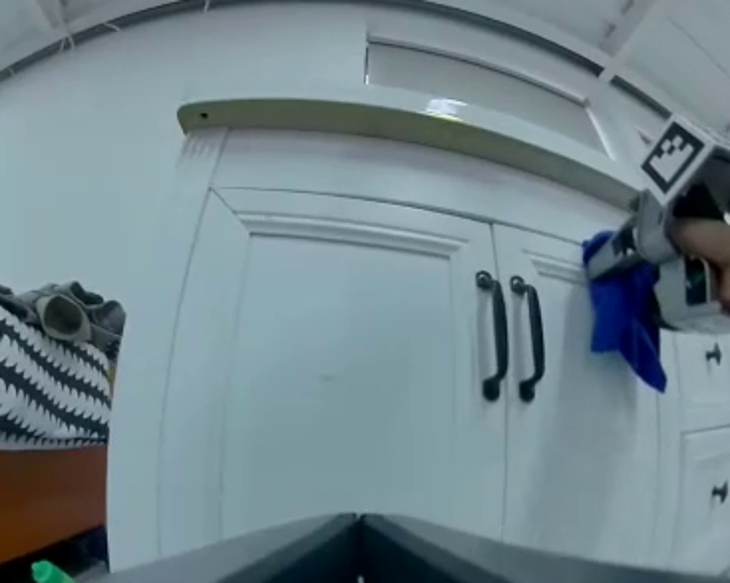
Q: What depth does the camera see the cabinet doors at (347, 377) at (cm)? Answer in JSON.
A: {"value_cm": 22.7}
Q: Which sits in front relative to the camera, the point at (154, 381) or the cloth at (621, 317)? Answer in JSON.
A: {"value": "point at (154, 381)"}
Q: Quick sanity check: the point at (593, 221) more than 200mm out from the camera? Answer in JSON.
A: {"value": true}
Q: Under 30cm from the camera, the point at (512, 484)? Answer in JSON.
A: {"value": true}
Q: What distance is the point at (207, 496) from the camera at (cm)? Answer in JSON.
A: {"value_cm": 17.2}
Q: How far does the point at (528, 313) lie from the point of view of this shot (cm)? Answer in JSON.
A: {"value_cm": 27.5}
